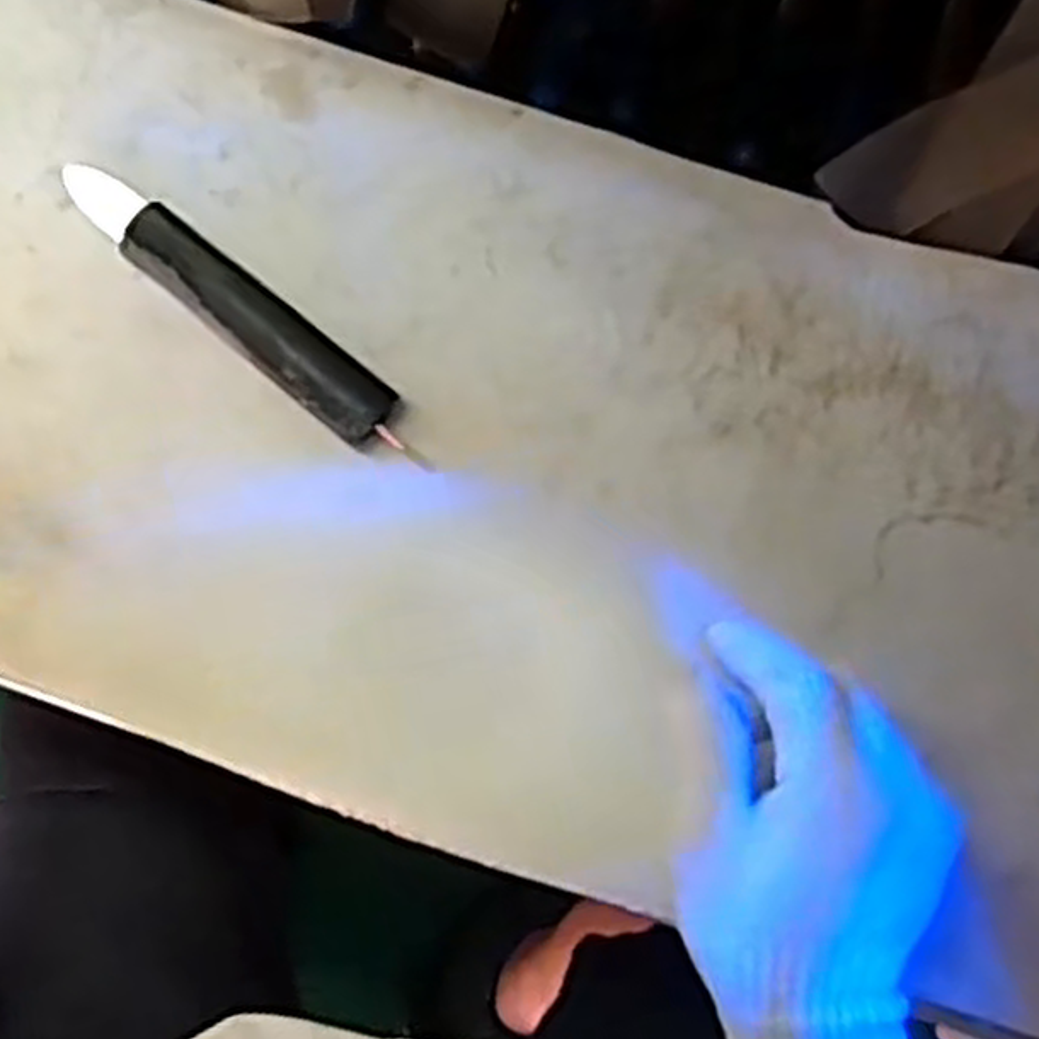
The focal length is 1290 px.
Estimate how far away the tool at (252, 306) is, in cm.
52.8
